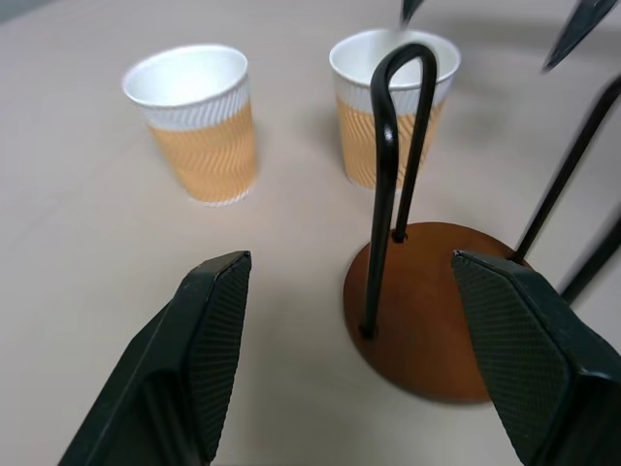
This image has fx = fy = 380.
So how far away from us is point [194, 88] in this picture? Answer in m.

The distance between the lens and point [194, 88] is 0.262m.

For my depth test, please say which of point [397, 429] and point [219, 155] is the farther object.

As for point [397, 429] and point [219, 155], the farther away is point [219, 155].

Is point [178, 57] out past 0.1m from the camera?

Yes

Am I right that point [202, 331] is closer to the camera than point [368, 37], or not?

Yes

